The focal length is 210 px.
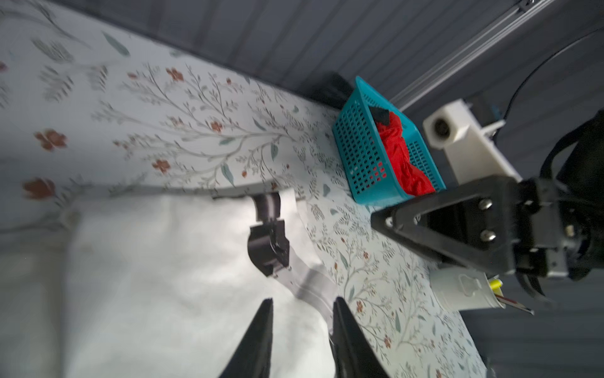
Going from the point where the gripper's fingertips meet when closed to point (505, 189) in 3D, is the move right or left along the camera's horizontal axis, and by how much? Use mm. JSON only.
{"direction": "right", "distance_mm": 145}

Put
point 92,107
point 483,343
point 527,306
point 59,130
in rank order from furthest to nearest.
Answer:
1. point 483,343
2. point 527,306
3. point 92,107
4. point 59,130

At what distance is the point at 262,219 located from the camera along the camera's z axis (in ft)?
0.771

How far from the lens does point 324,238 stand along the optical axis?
13.18 inches

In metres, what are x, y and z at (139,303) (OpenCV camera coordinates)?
(-0.112, 0.073, 0.146)

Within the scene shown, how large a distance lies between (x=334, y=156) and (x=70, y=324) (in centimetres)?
41.8

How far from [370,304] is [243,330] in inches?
9.40

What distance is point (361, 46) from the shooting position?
0.438m

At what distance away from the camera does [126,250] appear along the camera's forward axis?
0.154 metres

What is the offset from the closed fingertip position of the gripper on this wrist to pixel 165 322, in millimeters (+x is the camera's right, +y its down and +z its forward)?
(-97, 38, 57)

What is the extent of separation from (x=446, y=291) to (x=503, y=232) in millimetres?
452

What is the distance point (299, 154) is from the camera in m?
0.378

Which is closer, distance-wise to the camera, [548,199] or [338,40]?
[548,199]

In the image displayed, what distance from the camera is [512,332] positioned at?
1.789 feet

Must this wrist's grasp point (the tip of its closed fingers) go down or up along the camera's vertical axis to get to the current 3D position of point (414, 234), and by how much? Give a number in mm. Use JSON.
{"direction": "up", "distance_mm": 19}

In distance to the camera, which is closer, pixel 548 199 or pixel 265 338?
pixel 265 338

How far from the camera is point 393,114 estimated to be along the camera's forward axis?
0.502 metres

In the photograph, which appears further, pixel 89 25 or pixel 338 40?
pixel 338 40

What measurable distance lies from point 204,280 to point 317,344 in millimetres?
122

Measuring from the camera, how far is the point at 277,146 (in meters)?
0.346

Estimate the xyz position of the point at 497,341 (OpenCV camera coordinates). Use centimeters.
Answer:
(52.3, 38.2, 56.7)

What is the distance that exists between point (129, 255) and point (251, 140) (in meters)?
0.201

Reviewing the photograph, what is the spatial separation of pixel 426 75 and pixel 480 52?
12.5 cm

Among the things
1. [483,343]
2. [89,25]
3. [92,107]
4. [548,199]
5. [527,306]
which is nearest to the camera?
[548,199]

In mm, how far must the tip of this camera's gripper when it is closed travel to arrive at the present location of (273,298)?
129

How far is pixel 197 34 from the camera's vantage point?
0.308 m

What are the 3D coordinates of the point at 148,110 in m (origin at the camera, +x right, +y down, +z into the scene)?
(-0.165, -0.079, 0.227)
